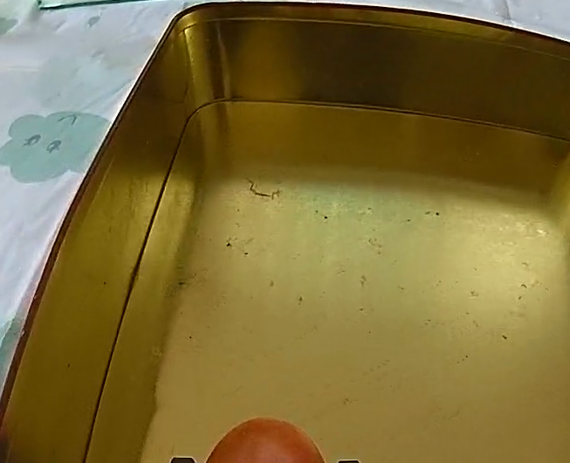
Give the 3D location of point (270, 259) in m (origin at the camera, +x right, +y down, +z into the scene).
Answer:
(-0.005, 0.009, 0.172)

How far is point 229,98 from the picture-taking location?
0.21 m

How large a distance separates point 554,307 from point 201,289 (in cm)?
11.5

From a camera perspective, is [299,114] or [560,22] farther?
[560,22]

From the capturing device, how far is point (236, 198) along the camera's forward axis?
0.617ft

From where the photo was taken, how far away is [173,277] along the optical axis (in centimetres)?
16.8

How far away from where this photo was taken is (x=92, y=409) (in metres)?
0.14

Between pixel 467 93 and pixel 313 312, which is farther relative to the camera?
pixel 467 93

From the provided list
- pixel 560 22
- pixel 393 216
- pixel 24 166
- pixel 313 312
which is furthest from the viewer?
pixel 560 22

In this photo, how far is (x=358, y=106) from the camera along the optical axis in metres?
0.21

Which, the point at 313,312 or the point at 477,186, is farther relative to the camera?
the point at 477,186

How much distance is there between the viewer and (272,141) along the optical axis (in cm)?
20.6

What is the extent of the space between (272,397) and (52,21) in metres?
0.27

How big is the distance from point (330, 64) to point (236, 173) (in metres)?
0.06

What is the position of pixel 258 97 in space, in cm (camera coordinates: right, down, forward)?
(-1.0, -5.5, 21.3)

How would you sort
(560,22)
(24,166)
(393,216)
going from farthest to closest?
(560,22) → (24,166) → (393,216)

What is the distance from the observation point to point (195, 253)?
174 mm

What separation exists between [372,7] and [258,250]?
0.315 feet

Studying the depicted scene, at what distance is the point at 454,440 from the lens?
0.13m

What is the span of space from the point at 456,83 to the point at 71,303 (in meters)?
0.16

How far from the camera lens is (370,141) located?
20.5cm

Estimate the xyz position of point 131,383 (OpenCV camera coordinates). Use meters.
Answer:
(-0.044, 0.043, 0.146)

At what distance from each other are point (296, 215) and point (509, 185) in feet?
0.27
